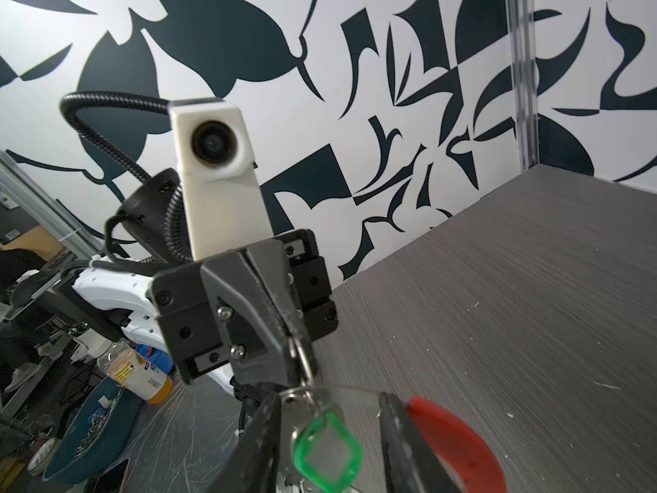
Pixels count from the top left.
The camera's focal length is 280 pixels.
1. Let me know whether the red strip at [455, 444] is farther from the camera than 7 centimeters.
Yes
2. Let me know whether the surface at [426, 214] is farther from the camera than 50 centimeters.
Yes
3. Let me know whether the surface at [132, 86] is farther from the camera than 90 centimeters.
No
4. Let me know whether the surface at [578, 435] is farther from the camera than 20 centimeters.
Yes
